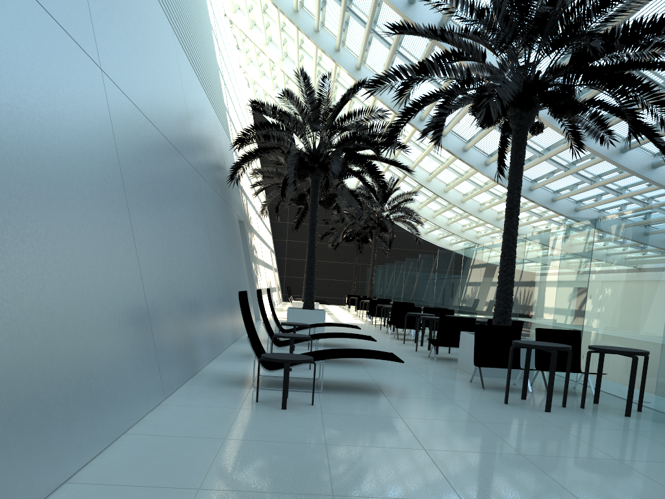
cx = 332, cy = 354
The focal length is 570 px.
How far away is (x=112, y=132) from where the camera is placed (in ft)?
18.0

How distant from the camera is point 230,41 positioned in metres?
26.7

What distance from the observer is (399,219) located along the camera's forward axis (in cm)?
2802

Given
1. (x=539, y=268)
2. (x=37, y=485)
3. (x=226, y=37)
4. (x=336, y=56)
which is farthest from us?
(x=226, y=37)

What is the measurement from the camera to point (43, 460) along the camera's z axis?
3.20m

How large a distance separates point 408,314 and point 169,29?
7768 mm

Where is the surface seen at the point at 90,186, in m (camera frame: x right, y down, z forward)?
(-1.99, -1.38, 4.66)

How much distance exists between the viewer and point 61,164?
4122 millimetres

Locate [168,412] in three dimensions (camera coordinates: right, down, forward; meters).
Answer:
(-1.54, 0.55, 5.33)

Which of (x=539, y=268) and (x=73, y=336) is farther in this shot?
(x=539, y=268)

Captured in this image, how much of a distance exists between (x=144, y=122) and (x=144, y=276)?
2308 mm

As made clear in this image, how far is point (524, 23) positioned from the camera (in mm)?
8715

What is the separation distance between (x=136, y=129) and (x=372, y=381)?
432cm

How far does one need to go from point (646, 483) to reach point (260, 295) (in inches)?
275

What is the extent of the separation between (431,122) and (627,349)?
20.7 ft

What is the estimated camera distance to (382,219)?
27.1 meters

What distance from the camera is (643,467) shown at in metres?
4.60

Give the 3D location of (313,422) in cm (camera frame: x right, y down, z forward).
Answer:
(-18, 64, 537)

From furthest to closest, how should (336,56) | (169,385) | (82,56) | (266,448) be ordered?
(336,56) > (169,385) > (82,56) > (266,448)

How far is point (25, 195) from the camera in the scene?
3.48m

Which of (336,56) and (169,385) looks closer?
(169,385)

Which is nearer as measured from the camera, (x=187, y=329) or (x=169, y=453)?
(x=169, y=453)

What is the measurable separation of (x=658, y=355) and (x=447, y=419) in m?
3.33
